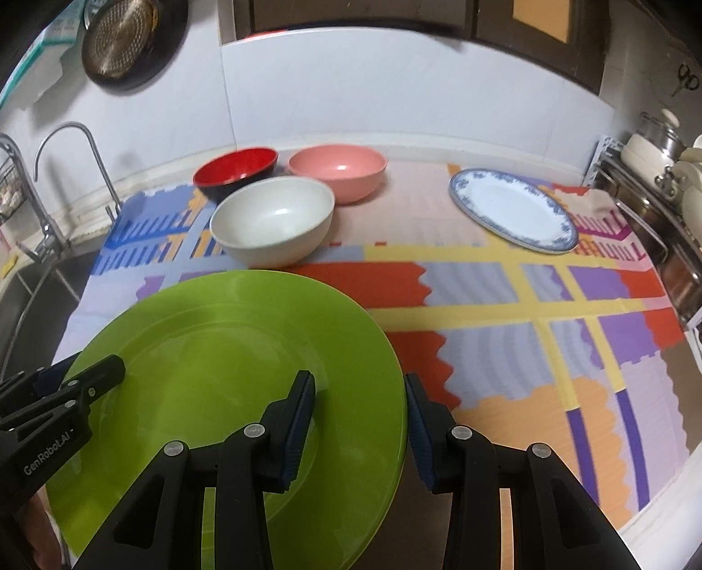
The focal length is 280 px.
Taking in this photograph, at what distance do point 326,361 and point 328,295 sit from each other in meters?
0.04

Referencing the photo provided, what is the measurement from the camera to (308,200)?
0.978 feet

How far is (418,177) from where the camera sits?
0.40 m

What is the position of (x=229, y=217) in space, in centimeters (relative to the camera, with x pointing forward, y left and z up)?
(27.9, 13.3, 7.6)

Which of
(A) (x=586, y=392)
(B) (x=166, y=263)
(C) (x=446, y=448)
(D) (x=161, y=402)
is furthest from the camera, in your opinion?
(B) (x=166, y=263)

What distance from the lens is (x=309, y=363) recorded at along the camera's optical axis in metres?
0.13

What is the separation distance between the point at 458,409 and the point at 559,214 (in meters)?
0.38

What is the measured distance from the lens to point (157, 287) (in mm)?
264

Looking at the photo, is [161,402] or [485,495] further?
[161,402]

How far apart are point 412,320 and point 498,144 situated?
0.41 meters

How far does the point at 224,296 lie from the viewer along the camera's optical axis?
0.16m

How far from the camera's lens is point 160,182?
408mm

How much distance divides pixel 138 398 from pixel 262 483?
123 mm

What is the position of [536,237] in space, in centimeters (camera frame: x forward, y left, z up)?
(31.2, -24.8, 6.8)

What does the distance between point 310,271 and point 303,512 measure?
8.73 inches

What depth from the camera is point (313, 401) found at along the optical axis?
0.10m

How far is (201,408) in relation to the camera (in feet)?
0.40

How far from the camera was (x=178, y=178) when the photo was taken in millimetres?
410

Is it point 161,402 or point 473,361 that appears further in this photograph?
point 473,361

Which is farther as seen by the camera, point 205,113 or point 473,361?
point 205,113

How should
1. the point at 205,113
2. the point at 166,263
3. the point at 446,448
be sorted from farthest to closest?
1. the point at 205,113
2. the point at 166,263
3. the point at 446,448

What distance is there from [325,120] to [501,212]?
11.85 inches

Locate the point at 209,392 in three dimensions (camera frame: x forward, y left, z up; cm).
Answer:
(12.7, 7.6, -5.6)
